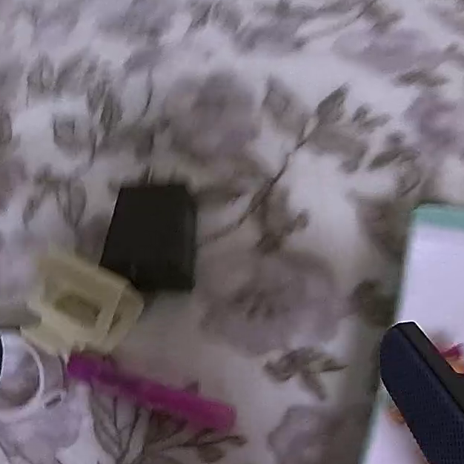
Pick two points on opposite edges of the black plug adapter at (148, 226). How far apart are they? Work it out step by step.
True size ≈ 5.9 cm
Edges: (147, 296), (149, 182)
Size in the image = √((149 − 147)² + (296 − 182)²) = 114 px
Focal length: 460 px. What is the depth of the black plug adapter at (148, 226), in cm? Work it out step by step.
Distance from the camera = focal length × true size ÷ size in the image = 460 × 5.9 ÷ 114 = 23.8 cm
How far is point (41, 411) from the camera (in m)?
0.206
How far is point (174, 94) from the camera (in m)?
0.306
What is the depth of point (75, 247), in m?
0.255
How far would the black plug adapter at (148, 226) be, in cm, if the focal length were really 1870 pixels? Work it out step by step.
Distance from the camera = focal length × true size ÷ size in the image = 1870 × 5.9 ÷ 114 = 96.8 cm
